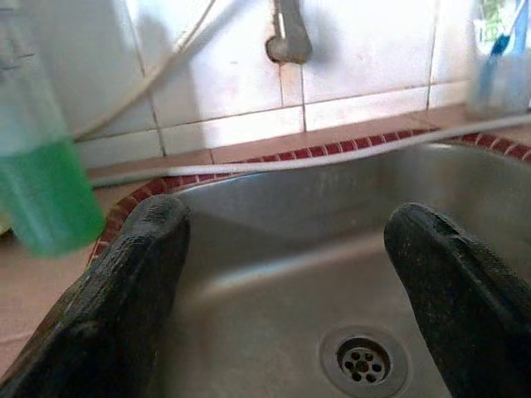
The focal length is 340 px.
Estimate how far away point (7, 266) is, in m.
0.239
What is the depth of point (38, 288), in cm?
21.4
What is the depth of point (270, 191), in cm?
37.6
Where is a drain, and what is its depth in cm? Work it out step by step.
Position in the image: (363, 361)
Endpoints: (322, 361), (406, 361)
Size in the image = 406 - 322 = 84 px
Actual size ≈ 7.8 cm
Depth = focal length * actual size / size in the image = 340 * 7.8 / 84 = 31.6 cm
